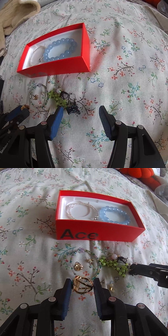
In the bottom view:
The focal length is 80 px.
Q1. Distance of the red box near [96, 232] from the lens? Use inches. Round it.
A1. About 7in

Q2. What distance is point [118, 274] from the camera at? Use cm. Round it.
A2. About 18cm

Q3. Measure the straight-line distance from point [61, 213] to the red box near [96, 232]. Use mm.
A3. About 74mm

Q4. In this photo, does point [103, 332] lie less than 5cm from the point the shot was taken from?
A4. Nope

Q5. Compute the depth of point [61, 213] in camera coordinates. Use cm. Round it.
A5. About 16cm

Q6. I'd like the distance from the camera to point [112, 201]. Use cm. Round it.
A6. About 20cm

